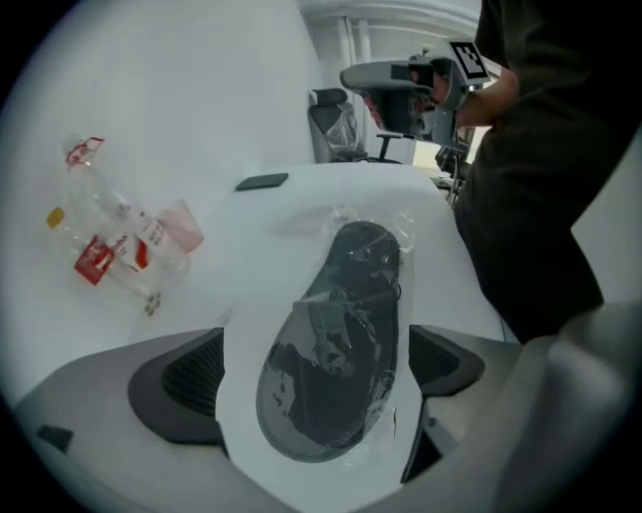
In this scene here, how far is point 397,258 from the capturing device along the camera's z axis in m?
0.186

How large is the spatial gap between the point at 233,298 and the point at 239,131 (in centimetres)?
51.9

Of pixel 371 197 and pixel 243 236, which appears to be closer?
pixel 243 236

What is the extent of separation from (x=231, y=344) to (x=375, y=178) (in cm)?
46.1

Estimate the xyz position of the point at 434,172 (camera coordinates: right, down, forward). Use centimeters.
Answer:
(157.8, -115.9, 164.5)

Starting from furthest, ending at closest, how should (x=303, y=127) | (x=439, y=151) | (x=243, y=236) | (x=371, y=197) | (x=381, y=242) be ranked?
(x=439, y=151) → (x=303, y=127) → (x=371, y=197) → (x=243, y=236) → (x=381, y=242)

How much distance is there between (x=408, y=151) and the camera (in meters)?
1.445

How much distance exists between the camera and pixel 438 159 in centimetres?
118.5

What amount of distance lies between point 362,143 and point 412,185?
1343 millimetres

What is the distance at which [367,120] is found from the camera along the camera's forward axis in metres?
1.292

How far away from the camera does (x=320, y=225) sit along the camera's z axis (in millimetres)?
270

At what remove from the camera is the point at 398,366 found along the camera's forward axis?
0.124 meters

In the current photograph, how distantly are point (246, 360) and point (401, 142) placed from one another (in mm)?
2146

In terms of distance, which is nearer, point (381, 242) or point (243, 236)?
point (381, 242)

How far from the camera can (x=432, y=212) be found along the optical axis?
257 millimetres

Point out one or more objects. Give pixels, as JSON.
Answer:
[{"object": "clear plastic bag", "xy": [407, 225]}, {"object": "shoe", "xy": [336, 351]}]

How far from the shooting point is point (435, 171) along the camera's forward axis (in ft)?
5.473

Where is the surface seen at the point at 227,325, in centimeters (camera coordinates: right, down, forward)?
(-12.1, 9.0, 16.8)
